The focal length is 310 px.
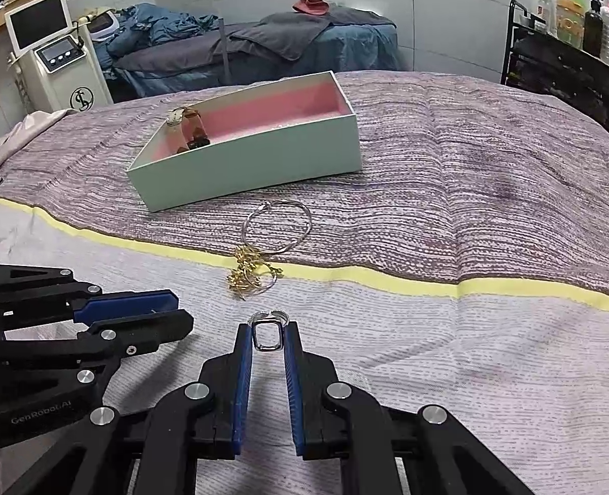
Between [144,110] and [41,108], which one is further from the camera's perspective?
[41,108]

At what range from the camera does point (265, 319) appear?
0.437 ft

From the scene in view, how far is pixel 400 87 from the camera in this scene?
1.196 feet

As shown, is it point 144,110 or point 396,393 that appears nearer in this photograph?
point 396,393

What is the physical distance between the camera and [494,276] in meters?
0.147

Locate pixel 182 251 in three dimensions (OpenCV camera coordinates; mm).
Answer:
(-88, 3, 215)

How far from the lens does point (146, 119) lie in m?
0.458

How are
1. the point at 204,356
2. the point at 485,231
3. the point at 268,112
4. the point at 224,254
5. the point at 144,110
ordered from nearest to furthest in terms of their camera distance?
the point at 204,356, the point at 485,231, the point at 224,254, the point at 268,112, the point at 144,110

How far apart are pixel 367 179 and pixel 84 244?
0.265 meters

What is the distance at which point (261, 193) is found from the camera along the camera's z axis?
250mm

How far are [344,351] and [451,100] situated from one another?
0.337m

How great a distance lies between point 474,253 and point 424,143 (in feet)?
0.436

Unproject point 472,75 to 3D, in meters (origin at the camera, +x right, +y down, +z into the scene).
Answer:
(0.724, -0.709, 1.018)

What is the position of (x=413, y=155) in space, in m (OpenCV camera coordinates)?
(0.094, -0.078, 0.246)

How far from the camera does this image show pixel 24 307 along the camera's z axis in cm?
10.7

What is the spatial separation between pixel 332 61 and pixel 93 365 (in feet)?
3.152

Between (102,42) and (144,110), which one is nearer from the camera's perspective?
(144,110)

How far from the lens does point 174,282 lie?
0.631ft

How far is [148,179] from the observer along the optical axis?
238 mm

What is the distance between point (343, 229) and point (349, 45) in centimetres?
86.0

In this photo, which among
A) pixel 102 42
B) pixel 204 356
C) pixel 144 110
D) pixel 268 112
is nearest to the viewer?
pixel 204 356

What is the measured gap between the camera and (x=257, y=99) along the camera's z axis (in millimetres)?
331

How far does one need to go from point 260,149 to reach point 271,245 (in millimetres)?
78
